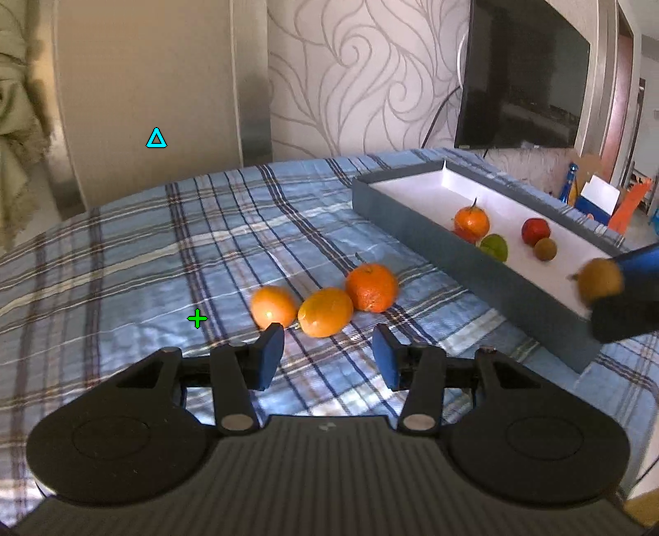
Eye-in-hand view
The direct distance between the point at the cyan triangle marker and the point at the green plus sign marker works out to 33.7 cm.
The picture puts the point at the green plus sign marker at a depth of 21.8 cm.
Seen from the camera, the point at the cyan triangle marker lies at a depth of 39.7 cm.
